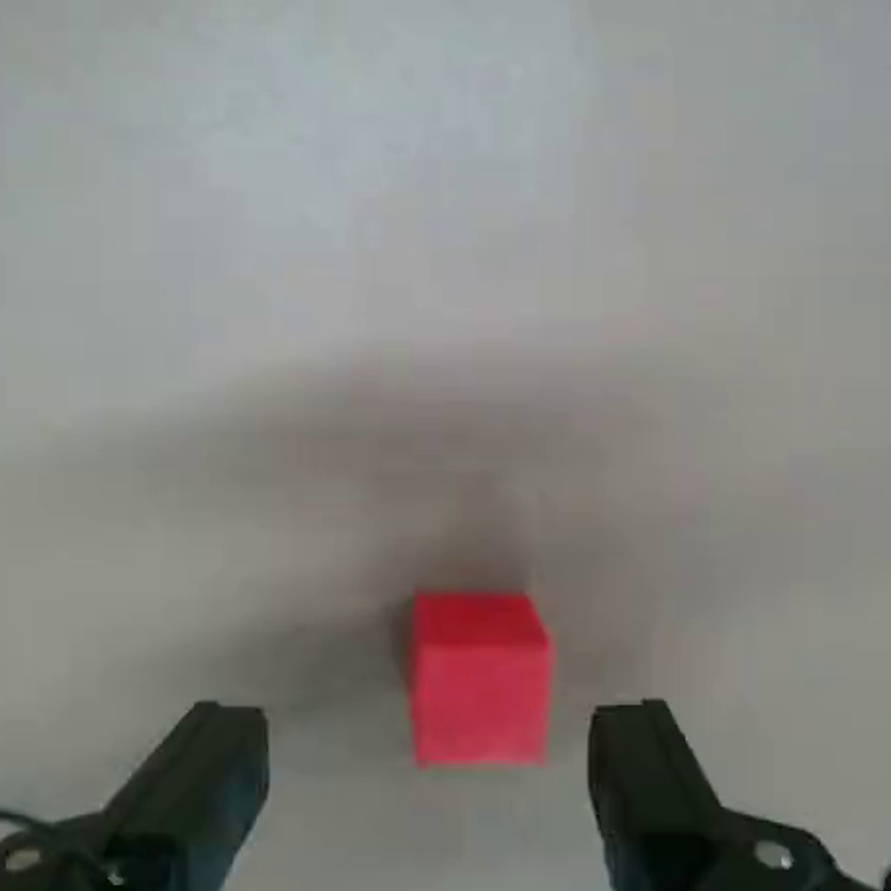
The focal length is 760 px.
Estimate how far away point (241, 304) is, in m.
0.199
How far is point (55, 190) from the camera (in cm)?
18.6
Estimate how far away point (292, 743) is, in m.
0.232
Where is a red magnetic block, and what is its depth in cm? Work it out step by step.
Pixel: (476, 676)
Endpoints: (479, 593), (482, 765)
Size in pixels = sqrt((482 - 479)^2 + (765 - 593)^2) = 172 px
Actual size ≈ 4.8 cm
Distance = focal length * actual size / size in pixels = 760 * 4.8 / 172 = 21.2 cm
